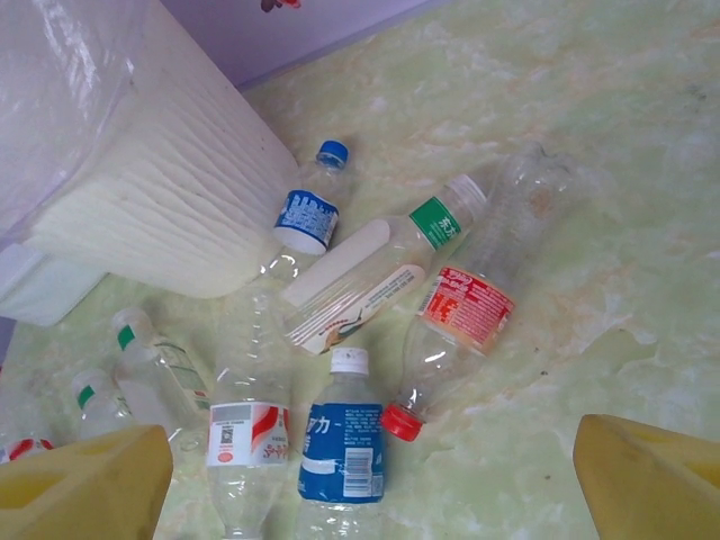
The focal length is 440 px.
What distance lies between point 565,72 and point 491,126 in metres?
0.082

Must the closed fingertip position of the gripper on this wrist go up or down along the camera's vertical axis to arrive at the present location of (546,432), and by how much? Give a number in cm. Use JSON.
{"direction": "down", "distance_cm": 7.9}

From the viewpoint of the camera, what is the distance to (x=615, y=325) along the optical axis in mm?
315

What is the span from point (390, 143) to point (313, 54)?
0.220m

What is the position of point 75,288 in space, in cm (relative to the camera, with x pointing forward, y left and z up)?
(60.7, 40.2, -2.5)

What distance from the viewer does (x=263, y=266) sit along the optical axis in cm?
48.2

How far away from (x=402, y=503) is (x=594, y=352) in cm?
18.5

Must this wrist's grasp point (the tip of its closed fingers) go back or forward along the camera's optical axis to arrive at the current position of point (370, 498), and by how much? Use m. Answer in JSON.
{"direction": "forward", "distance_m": 0.216}

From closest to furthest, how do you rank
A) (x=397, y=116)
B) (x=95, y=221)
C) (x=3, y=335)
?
(x=95, y=221)
(x=397, y=116)
(x=3, y=335)

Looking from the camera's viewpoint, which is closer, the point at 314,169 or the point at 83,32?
the point at 83,32

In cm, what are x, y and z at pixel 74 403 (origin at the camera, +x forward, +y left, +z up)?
(55.6, 37.0, -17.0)

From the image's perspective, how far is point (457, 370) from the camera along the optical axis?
32.0 centimetres

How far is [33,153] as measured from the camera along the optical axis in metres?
0.266

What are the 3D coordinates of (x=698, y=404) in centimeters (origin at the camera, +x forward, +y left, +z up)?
(27.9, -21.6, -8.6)

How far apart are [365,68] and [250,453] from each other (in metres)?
0.444

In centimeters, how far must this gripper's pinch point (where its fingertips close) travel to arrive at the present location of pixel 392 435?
28.6

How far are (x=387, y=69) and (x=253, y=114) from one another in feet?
0.571

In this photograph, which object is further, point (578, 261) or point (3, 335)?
point (3, 335)

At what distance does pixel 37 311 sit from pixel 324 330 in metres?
0.484

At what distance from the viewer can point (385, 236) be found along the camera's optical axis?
0.368 m

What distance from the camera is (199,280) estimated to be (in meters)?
0.457

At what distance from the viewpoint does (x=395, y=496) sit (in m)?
0.342

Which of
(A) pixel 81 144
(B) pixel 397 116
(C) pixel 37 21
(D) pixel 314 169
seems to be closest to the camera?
(C) pixel 37 21

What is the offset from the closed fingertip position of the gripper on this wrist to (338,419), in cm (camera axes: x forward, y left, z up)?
(22.6, 2.0, -7.1)

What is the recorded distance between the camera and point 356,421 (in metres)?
0.320

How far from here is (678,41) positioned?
1.209 feet

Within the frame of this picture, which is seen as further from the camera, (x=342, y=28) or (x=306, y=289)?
(x=342, y=28)
